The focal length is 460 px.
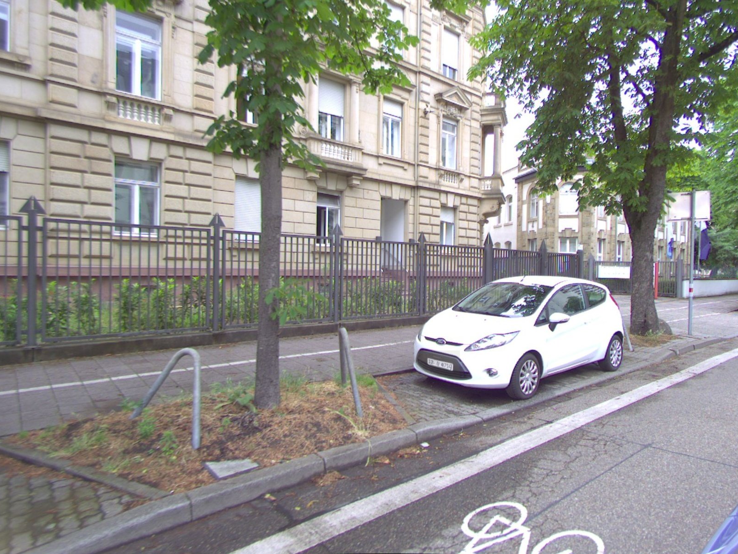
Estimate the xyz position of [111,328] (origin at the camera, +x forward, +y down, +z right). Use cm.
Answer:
(889, 92, -484)

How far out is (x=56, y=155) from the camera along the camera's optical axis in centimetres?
1145

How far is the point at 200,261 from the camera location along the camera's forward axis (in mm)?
7979

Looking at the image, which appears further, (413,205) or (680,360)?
(413,205)

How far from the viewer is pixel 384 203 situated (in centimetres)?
2038

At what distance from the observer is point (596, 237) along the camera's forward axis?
29.4 metres

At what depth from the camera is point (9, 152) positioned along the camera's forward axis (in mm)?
11181

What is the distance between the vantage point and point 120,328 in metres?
7.31

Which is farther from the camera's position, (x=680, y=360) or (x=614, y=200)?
(x=614, y=200)

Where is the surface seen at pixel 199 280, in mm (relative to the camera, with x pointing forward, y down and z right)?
(8059, 52, -2917)

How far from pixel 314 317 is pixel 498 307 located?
14.0ft

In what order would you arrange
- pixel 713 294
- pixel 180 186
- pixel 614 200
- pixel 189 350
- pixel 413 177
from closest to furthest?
1. pixel 189 350
2. pixel 614 200
3. pixel 180 186
4. pixel 413 177
5. pixel 713 294

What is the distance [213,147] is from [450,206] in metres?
16.8

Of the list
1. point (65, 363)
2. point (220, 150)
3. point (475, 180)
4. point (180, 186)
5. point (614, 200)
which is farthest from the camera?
point (475, 180)

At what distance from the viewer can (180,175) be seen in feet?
43.4

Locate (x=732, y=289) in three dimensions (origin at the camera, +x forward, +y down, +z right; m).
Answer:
(28.30, 0.79, 23.31)

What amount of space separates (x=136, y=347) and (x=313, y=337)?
303 cm

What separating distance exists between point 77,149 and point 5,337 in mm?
6608

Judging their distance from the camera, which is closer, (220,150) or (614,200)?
(220,150)

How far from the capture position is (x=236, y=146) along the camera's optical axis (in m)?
4.30

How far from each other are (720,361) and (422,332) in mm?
5632

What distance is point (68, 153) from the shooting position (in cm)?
1166

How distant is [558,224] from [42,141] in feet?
89.6
